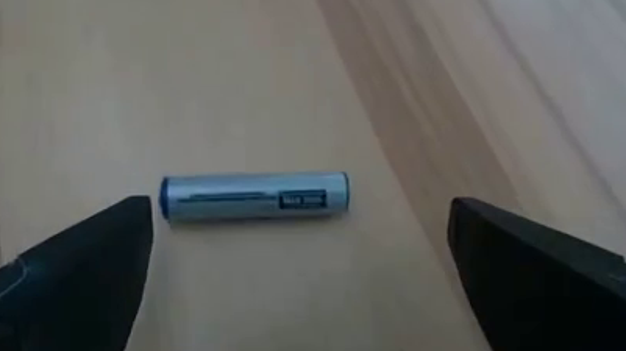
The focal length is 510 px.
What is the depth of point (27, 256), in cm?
7.6
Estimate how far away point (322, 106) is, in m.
0.138
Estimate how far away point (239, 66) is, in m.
0.144
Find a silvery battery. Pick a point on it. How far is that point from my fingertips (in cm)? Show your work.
Where the fingertips would meet: pixel (298, 218), depth: about 10.9 cm
Silvery battery: pixel (278, 195), depth: about 11.8 cm
Forward = object depth - fingertip depth = 11.8 - 10.9 = 0.9 cm
Right of the fingertips: about -0.4 cm
Down from the fingertips: about -0.4 cm
Distance = sqrt(forward^2 + right^2 + down^2) = sqrt(0.9^2 + (-0.4)^2 + (-0.4)^2) = 1.1 cm
